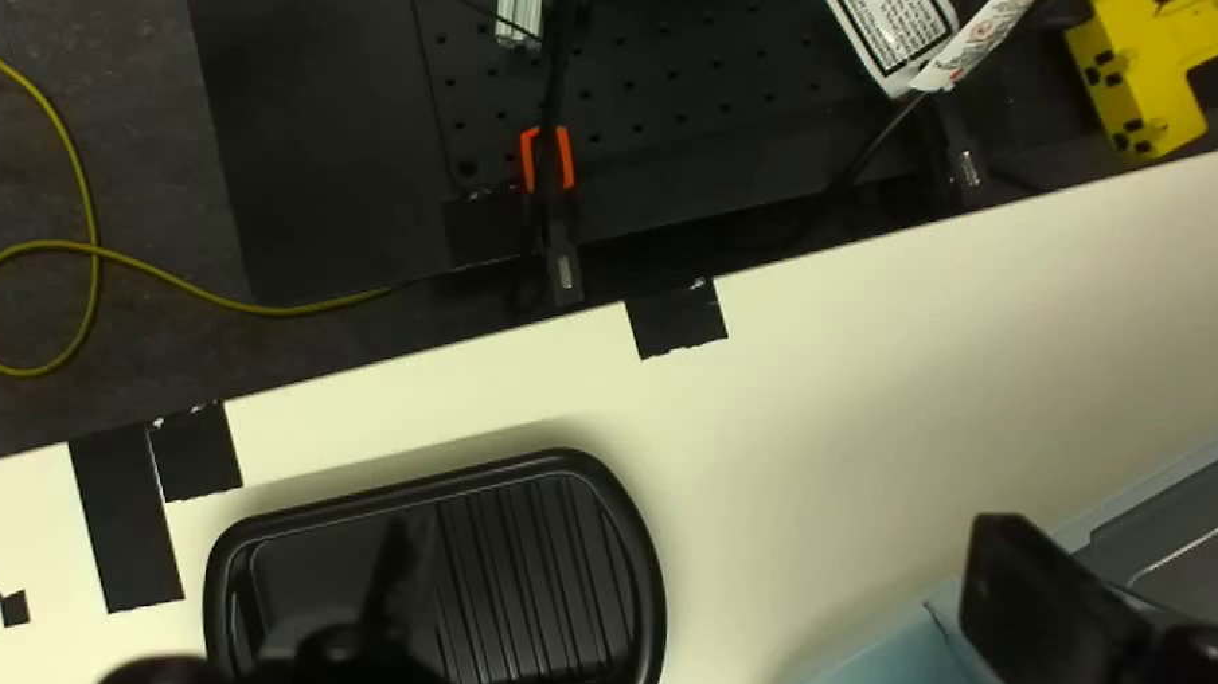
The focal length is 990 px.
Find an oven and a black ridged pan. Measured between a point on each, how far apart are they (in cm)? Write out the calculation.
Oven: at (902, 667), depth ≈ 53.8 cm
Black ridged pan: at (651, 567), depth ≈ 55.2 cm
Gap across the image ≈ 14.4 cm
Depth gap = 55.2 - 53.8 = 1.4 cm
Total distance = √(gap across the image² + depth gap²) = √(14.4² + 1.4²) = 14.5 cm
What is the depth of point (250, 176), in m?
0.718
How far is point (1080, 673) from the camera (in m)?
0.129
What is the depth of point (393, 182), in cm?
70.4
